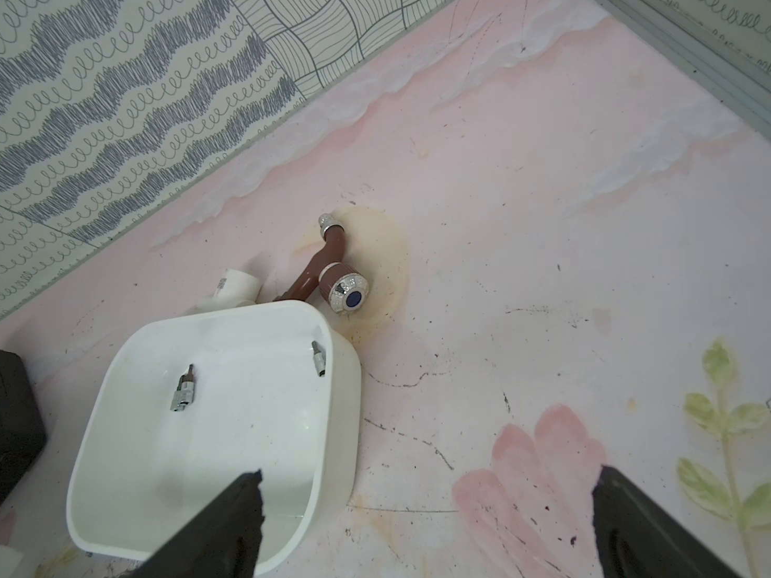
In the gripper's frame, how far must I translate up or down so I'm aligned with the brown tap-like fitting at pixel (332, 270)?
Shift 37 millimetres down.

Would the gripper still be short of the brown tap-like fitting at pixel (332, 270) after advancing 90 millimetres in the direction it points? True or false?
True

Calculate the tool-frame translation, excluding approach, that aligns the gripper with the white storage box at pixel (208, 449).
You'd move 203 millimetres left and 184 millimetres down.

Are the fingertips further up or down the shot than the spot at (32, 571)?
The fingertips are further up in the shot.

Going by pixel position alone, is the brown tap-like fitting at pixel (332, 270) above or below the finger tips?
The brown tap-like fitting at pixel (332, 270) appears above the finger tips in the picture.

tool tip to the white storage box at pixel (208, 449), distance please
320 millimetres from the fingertips.

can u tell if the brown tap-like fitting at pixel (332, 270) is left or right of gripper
Looks like left.

